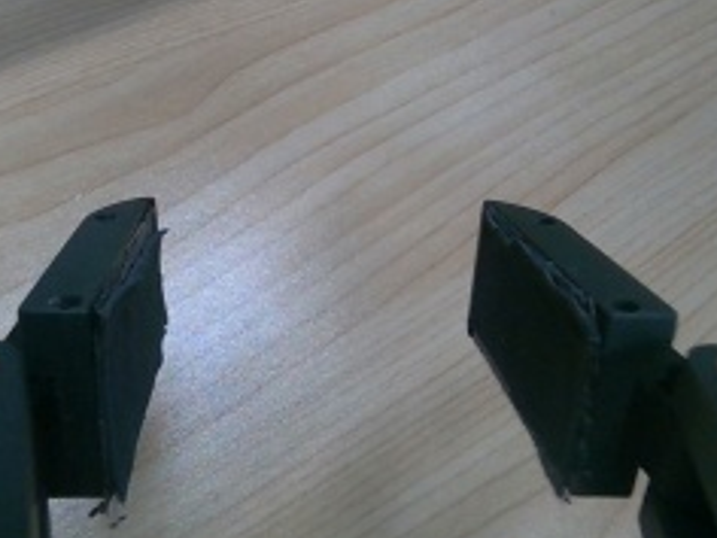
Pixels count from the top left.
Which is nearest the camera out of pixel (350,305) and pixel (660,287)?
Pixel (350,305) is closer to the camera.
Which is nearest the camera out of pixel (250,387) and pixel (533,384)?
Pixel (533,384) is closer to the camera.
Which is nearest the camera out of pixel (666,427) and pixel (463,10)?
Pixel (666,427) is closer to the camera.
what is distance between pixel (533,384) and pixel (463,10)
About 141 mm, straight-line.
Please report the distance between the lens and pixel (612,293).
About 84 mm from the camera.
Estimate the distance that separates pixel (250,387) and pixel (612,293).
Close to 77 mm.
